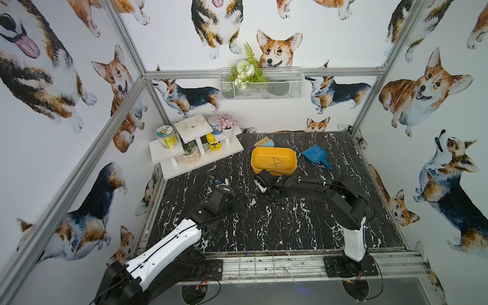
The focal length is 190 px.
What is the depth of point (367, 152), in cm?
115.8
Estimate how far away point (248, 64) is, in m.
0.806
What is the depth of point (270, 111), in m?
1.146
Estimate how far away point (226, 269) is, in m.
0.764
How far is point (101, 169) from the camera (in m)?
0.676
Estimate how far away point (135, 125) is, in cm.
87.9
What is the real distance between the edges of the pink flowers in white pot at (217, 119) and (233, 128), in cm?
9.4
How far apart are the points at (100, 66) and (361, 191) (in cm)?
124.9
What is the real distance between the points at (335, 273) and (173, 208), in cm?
76.3
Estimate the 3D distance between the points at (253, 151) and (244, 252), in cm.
49.9
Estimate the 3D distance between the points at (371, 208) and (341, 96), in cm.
61.6
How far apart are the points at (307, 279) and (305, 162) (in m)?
0.566
